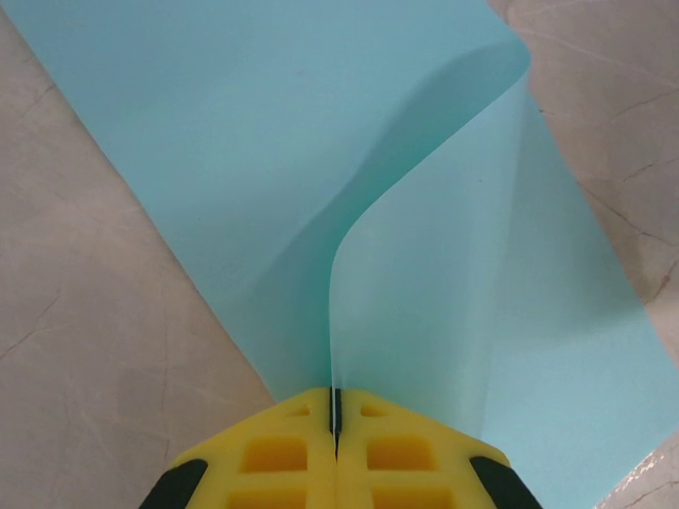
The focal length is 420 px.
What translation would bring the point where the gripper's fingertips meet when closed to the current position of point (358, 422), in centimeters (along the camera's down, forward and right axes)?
(-0.6, -2.0, 0.4)

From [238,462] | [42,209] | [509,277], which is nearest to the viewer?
[238,462]

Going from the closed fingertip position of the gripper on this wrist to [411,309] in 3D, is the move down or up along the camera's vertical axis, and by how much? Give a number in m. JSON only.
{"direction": "up", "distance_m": 0.022}

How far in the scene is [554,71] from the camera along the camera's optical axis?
0.353 ft

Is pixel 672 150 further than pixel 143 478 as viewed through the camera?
Yes

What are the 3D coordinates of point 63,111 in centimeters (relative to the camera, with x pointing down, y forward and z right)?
(-2.9, 8.4, -5.5)

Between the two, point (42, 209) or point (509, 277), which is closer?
point (42, 209)

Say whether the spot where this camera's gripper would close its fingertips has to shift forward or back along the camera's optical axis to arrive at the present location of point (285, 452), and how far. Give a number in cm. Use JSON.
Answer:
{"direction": "back", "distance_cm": 2.3}

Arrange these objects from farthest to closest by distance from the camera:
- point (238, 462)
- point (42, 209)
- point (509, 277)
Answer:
point (509, 277)
point (42, 209)
point (238, 462)

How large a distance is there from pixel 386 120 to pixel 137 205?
0.059 m

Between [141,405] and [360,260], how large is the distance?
57 millimetres

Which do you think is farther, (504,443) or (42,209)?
(504,443)

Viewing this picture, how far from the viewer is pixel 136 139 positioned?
0.087 metres

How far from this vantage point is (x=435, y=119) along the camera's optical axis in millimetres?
101

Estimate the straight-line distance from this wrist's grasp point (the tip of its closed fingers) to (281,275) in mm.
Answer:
33

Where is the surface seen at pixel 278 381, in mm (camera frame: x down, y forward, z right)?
(28, 93, -12)

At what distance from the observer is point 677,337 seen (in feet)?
0.381

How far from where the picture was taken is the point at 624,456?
113 mm

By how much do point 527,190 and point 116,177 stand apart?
9.7 centimetres

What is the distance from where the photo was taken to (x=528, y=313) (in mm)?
107

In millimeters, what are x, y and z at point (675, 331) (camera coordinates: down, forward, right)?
(21, 116, 96)

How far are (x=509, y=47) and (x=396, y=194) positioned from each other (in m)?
0.049

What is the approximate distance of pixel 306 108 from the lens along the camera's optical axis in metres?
0.094

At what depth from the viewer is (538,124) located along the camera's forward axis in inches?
4.20

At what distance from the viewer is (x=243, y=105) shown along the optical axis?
0.299 feet

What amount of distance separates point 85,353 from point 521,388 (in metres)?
0.103
